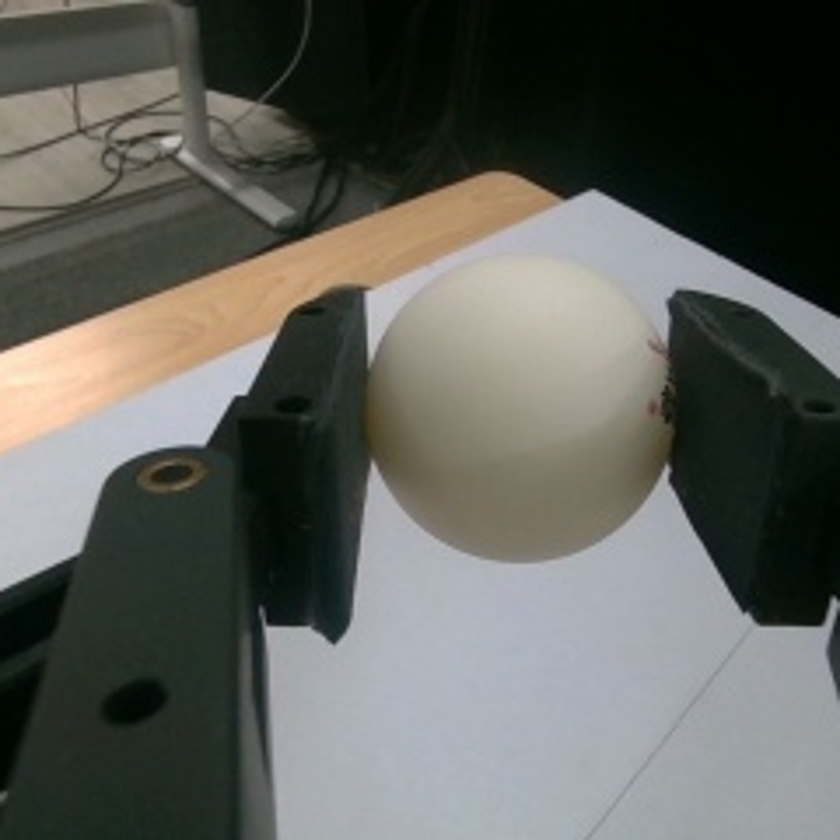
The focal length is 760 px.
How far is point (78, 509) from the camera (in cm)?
33.9
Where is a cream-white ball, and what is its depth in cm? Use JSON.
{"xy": [523, 411], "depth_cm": 10.2}
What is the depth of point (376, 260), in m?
0.56
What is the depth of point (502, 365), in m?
0.10
